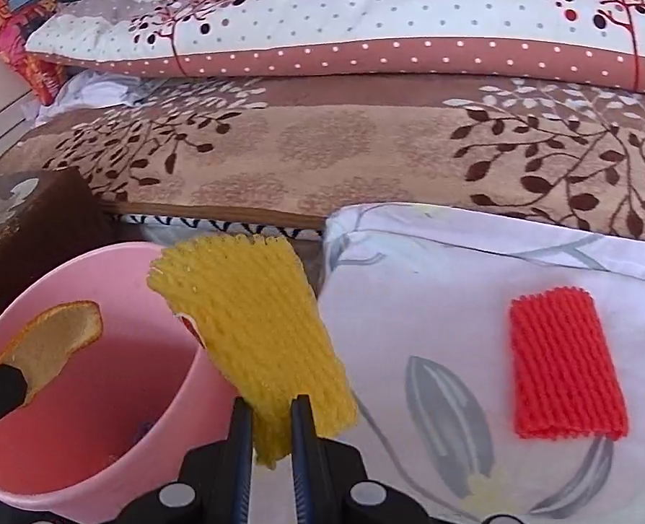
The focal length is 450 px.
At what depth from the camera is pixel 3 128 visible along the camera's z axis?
76.7 centimetres

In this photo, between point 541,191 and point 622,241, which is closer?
point 622,241

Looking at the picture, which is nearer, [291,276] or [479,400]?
[291,276]

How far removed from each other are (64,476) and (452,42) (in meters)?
0.605

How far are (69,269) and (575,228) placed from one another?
0.411m

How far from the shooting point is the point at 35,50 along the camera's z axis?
0.653 metres

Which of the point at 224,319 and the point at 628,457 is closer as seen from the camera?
the point at 224,319

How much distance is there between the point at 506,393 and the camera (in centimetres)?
22.4

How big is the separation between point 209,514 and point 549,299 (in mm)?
231

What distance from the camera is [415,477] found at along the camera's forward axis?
200 millimetres

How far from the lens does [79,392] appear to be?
0.364 m

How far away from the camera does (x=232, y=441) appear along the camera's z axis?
0.094 meters

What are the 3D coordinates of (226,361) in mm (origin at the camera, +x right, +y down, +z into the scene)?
(-26, 27, 118)

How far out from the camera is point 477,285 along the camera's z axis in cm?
27.9

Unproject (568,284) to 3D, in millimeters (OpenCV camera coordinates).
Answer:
(163, 11, 260)

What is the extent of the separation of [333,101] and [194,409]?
15.22 inches

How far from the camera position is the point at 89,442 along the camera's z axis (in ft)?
1.216

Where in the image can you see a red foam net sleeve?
(565, 364)
